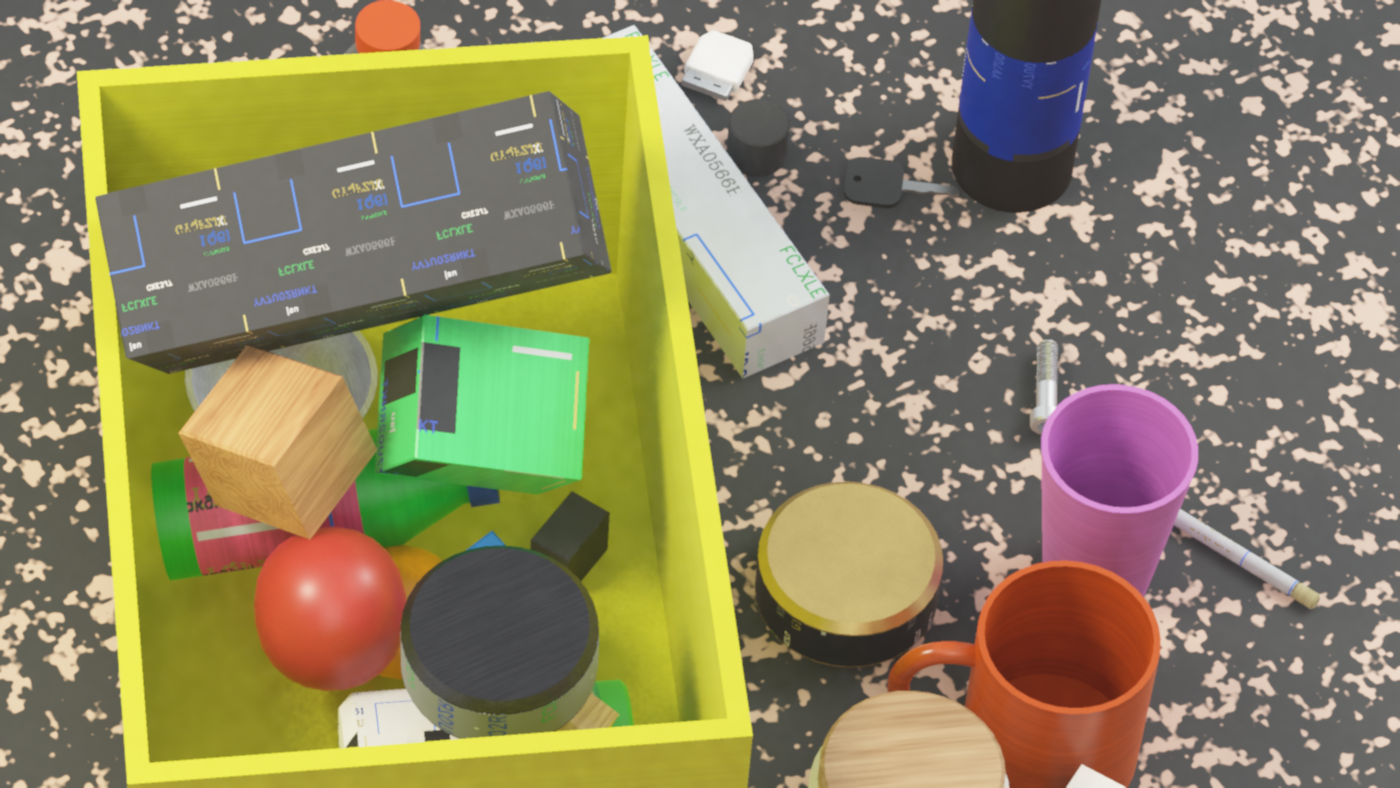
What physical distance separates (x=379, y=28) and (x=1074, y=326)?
367 millimetres

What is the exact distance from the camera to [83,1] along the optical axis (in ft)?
8.923

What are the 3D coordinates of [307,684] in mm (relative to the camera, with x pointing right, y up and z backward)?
(-172, -128, -2404)

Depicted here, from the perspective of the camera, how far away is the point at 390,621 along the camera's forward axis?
2394 millimetres

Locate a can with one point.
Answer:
(848, 574)

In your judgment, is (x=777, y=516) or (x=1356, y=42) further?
(x=1356, y=42)

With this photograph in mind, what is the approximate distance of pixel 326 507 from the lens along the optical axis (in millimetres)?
2402

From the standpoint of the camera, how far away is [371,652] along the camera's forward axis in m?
2.392

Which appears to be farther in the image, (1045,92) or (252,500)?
(1045,92)

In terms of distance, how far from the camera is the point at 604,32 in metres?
2.724

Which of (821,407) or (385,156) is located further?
(821,407)

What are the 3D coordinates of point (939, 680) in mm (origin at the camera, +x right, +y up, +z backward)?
(110, -131, -2507)

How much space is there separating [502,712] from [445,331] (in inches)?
7.34

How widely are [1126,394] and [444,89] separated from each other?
13.42 inches

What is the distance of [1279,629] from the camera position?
2533mm

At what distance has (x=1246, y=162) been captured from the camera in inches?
106.09

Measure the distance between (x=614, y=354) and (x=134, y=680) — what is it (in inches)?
15.69

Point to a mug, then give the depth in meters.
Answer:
(1056, 672), 2.505 meters

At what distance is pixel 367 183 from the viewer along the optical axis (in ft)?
7.784
